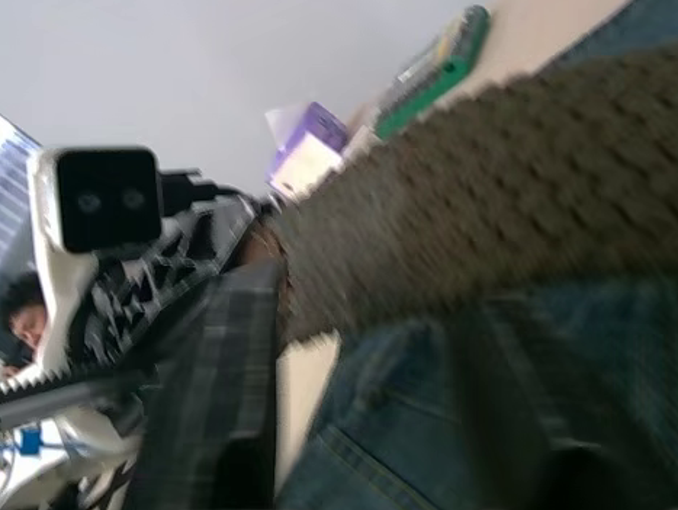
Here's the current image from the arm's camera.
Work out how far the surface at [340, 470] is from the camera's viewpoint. 301 millimetres
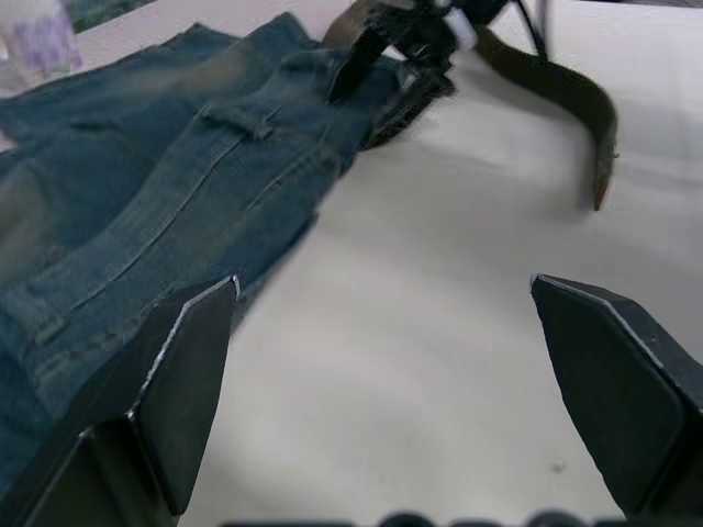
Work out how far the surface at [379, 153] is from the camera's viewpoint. 331 millimetres
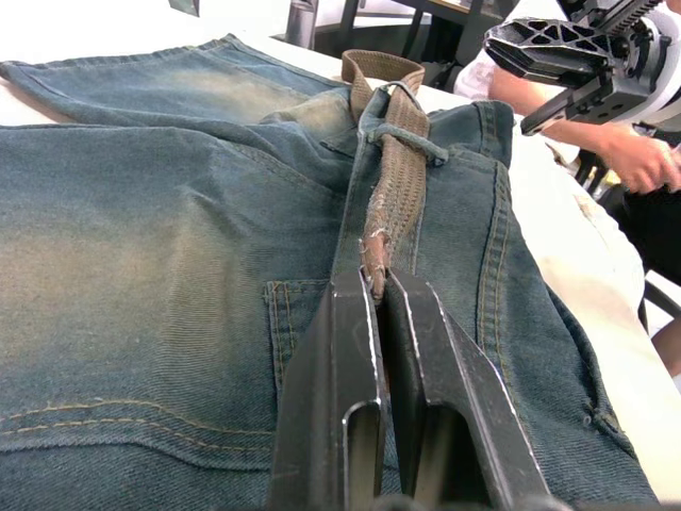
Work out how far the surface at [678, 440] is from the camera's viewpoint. 193 millimetres
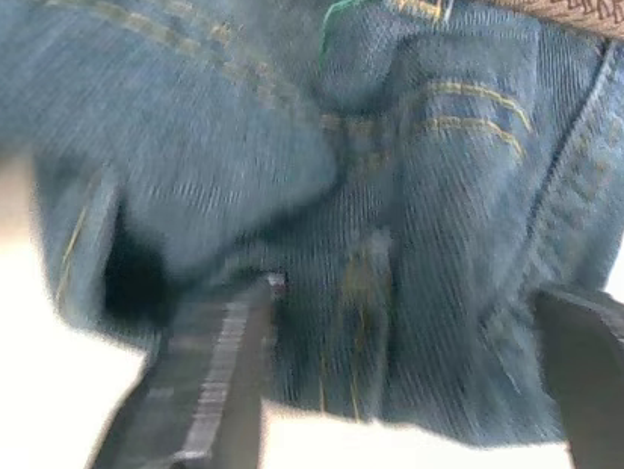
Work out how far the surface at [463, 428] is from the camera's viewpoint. 106 millimetres
